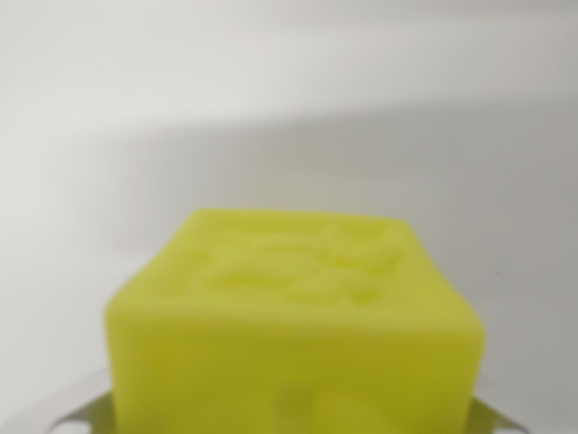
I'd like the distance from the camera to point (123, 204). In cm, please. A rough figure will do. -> Around 16 centimeters.
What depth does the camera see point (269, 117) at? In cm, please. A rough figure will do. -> Estimated at 15 centimeters.
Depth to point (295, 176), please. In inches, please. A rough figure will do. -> About 6 inches.
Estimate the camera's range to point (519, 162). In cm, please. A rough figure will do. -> Around 15 centimeters.
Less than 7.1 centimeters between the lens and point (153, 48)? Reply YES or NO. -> NO.
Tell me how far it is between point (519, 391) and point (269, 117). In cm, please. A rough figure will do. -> I'd say 14 centimeters.
